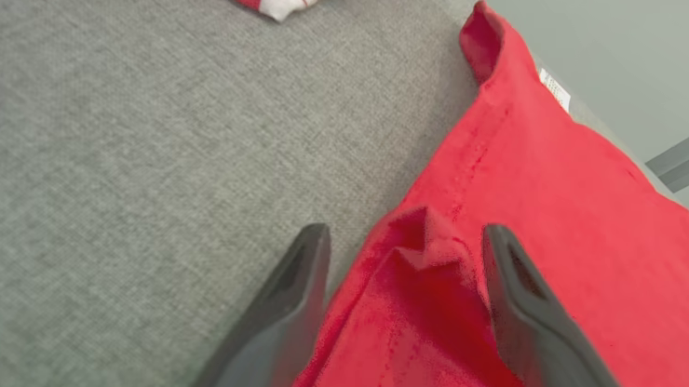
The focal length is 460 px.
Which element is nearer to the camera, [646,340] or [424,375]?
[424,375]

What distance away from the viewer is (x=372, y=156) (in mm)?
139

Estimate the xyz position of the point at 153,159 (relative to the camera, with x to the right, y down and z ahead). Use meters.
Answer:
(-0.041, -0.007, 0.103)

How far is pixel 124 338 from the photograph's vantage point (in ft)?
0.275

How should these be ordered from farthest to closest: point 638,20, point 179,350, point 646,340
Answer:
point 638,20
point 646,340
point 179,350

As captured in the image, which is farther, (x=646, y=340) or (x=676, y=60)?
(x=676, y=60)

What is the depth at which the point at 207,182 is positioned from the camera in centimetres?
10.7

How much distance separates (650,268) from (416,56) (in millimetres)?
125

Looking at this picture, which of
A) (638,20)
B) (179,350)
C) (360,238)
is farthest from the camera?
(638,20)

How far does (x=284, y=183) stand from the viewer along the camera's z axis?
0.117 metres

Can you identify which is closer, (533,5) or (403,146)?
(403,146)

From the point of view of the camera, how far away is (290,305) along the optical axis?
3.21 inches

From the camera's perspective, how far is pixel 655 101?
505mm

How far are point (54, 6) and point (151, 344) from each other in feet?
0.266

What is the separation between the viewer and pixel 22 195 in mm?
88

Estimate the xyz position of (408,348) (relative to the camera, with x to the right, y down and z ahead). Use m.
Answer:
(0.015, 0.037, 0.106)

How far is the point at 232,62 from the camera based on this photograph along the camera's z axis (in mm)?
128

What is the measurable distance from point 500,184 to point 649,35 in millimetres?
466

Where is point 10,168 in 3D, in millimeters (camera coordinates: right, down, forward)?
(-61, -4, 89)

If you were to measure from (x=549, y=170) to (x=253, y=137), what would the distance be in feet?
0.353

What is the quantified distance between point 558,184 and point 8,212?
0.159m

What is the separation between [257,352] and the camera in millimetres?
73

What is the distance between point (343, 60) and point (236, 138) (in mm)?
55
